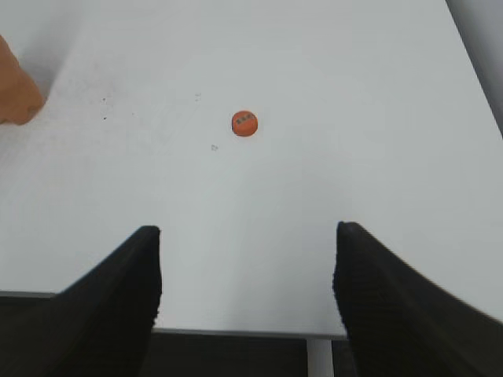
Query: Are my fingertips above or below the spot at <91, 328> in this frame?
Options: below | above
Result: above
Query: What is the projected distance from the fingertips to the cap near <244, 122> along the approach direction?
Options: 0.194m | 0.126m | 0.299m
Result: 0.299m
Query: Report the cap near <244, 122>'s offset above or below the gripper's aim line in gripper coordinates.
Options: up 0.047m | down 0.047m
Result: down 0.047m
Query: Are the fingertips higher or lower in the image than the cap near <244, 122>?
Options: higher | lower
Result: lower
